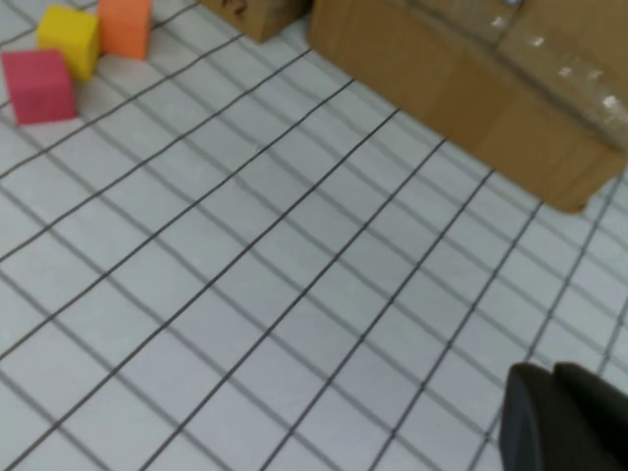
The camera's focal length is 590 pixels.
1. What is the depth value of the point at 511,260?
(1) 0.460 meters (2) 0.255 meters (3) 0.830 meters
(1) 0.460 meters
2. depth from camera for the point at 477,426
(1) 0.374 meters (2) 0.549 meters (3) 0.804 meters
(1) 0.374 meters
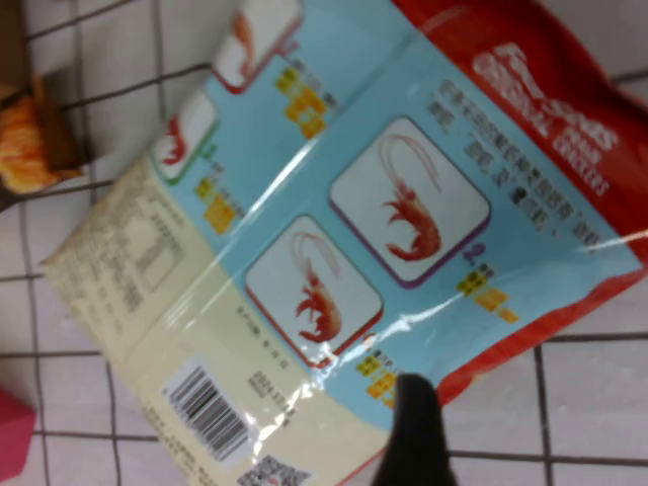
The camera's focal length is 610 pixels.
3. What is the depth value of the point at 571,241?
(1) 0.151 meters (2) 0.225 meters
(1) 0.151 meters
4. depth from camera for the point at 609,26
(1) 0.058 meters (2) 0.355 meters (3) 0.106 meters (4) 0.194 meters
(4) 0.194 meters
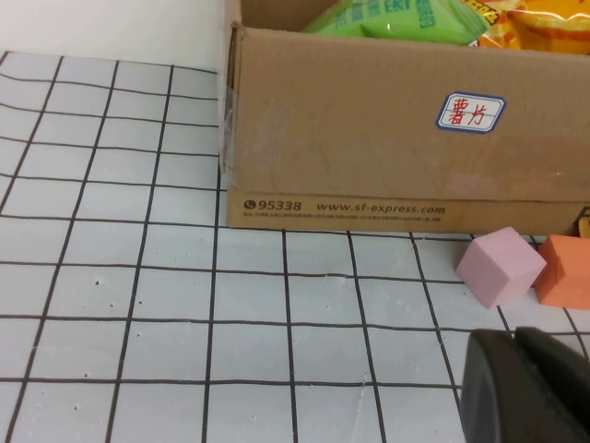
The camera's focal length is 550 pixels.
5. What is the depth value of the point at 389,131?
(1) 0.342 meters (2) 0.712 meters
(1) 0.342 meters
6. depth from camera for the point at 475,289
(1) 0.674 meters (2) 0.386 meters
(2) 0.386 meters
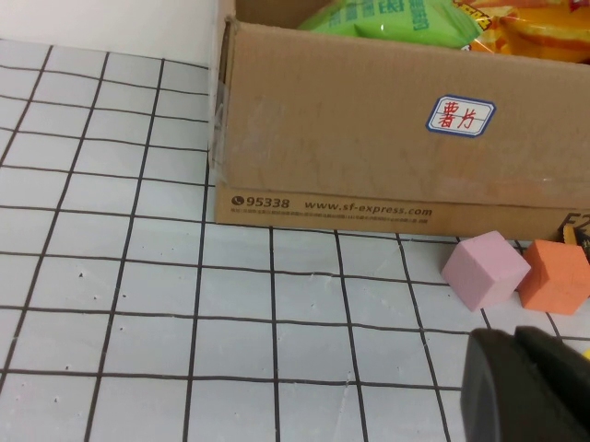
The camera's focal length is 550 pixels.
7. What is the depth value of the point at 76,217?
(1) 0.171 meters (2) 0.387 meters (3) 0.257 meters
(2) 0.387 meters
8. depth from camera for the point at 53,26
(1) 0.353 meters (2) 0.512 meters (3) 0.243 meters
(2) 0.512 meters
